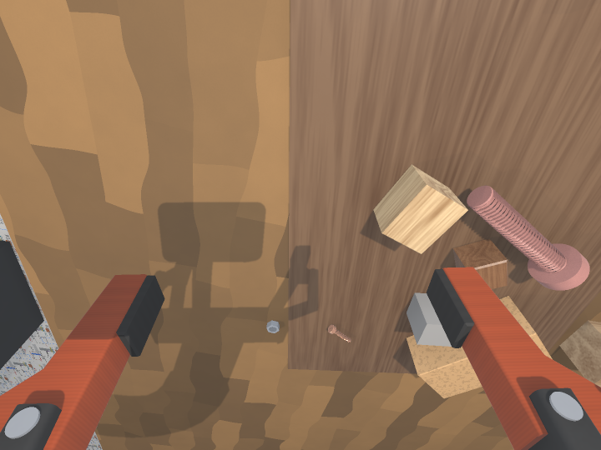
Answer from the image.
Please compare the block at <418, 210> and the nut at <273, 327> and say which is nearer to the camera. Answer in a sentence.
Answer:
Between the nut at <273, 327> and the block at <418, 210>, the nearer to the camera turns out to be the block.
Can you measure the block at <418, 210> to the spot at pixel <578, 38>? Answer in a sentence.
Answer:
The segment joining the block at <418, 210> and the spot at pixel <578, 38> has a length of 0.135 metres.
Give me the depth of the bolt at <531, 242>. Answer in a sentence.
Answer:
The camera depth at the bolt at <531, 242> is 0.227 metres.
